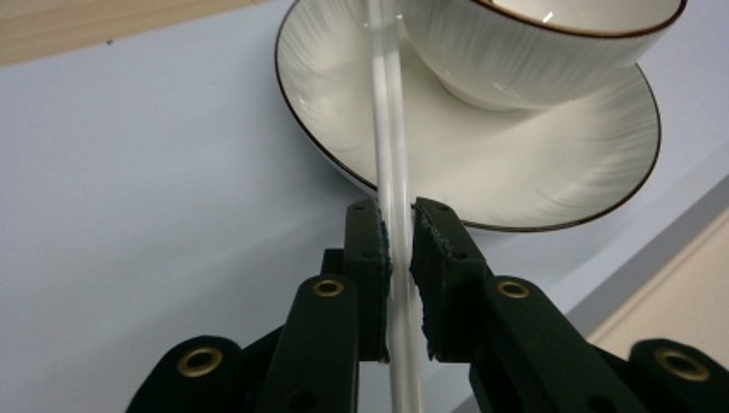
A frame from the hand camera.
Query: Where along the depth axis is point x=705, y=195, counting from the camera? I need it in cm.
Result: Maybe 19.4 cm.
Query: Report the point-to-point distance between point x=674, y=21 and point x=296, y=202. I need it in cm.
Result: About 15.9 cm.
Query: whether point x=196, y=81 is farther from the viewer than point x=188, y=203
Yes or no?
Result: yes
